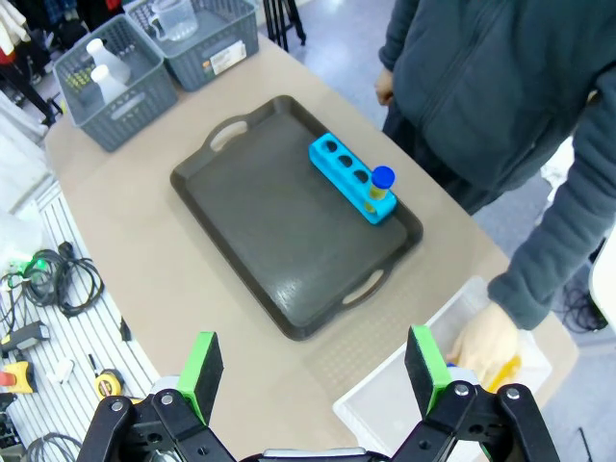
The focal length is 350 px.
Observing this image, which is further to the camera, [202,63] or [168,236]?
[202,63]

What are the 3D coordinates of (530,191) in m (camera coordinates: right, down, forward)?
(1.148, -0.241, 1.546)

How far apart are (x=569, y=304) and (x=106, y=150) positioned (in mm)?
1926

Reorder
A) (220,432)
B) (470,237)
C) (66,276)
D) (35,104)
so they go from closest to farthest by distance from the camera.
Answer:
(220,432) < (470,237) < (66,276) < (35,104)

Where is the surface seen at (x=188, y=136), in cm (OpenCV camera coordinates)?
(-24.8, -20.9, 67.1)

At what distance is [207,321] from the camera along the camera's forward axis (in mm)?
554

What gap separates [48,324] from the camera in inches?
27.25

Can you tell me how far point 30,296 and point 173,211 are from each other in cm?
49.1

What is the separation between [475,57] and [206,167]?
0.509 m

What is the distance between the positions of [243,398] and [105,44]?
2.946 feet

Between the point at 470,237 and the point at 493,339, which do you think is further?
the point at 470,237

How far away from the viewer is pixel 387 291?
0.557 metres

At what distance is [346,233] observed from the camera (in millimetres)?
586

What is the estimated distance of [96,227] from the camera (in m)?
0.619

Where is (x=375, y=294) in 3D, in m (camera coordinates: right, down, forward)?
(0.109, 0.091, 0.556)

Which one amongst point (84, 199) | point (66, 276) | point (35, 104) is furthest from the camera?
point (35, 104)

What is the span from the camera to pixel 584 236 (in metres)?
0.353

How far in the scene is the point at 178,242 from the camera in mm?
600

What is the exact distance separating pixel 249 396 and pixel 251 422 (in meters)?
0.044

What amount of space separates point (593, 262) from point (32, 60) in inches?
148.18

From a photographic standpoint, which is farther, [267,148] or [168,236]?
[267,148]

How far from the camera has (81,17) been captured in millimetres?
1225

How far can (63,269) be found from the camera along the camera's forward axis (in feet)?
2.331
